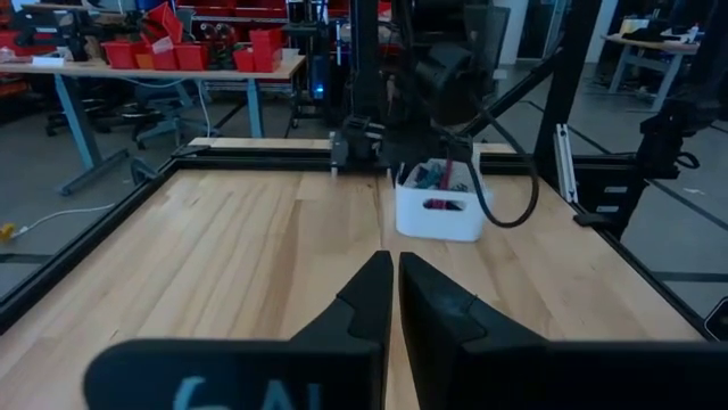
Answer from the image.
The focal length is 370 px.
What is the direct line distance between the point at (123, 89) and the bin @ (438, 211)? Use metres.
3.9
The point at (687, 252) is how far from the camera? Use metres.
2.0
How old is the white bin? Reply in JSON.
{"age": null, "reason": "can't tell from the photo"}
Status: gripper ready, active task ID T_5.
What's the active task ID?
The active task ID is T_5.
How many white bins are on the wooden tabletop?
Just one
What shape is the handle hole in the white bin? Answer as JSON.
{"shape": "rounded oblong"}
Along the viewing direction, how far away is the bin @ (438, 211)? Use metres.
0.5
